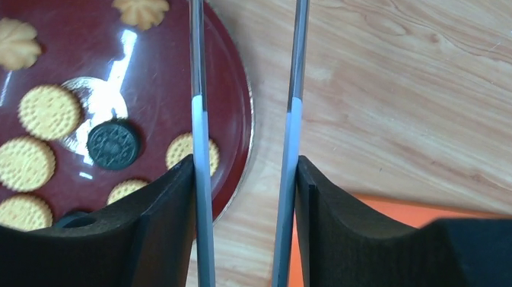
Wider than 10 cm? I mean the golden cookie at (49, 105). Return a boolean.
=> false
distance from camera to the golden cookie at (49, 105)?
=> 28.1 cm
